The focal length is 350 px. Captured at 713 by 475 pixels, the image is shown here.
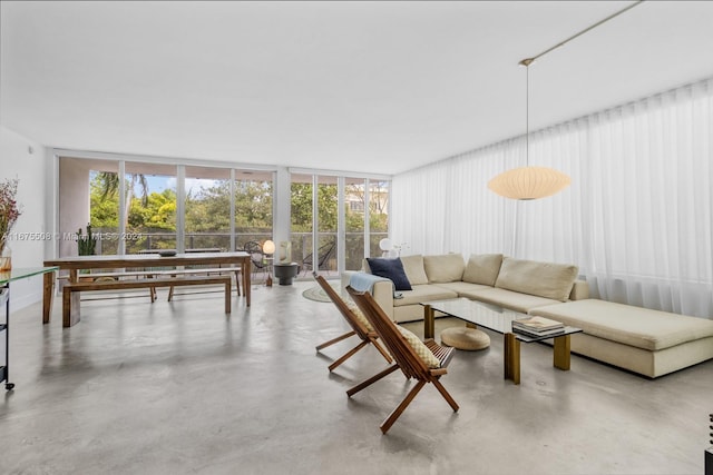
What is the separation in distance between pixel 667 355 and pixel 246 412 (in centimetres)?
305

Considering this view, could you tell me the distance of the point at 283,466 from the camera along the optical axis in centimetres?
164

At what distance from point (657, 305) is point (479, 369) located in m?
2.24

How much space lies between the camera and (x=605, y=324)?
282 cm

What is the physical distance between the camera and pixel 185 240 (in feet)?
21.9

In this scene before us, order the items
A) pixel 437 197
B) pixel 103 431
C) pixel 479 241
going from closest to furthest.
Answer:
pixel 103 431
pixel 479 241
pixel 437 197

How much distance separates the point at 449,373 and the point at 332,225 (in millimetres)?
5524

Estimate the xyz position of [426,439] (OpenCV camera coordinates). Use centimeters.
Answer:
(37, 107, 184)

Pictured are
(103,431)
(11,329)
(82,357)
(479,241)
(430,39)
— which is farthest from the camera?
(479,241)

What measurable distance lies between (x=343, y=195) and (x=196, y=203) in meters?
3.07

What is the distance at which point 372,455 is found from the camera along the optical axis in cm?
172

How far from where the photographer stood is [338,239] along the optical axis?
7906mm

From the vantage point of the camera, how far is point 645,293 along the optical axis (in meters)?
3.60

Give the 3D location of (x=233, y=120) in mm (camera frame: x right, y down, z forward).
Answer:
(-1540, -1463, 4355)

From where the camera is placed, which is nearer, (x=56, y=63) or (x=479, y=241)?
(x=56, y=63)

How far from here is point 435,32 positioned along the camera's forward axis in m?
2.44

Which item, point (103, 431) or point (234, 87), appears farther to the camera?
point (234, 87)

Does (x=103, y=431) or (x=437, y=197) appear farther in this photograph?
(x=437, y=197)

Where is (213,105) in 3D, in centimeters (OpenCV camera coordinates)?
(-157, -145, 382)

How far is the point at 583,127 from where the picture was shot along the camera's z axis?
13.9 feet

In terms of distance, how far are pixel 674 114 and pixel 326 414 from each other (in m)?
4.25

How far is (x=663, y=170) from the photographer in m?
3.51

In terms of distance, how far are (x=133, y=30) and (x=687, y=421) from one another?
430 centimetres
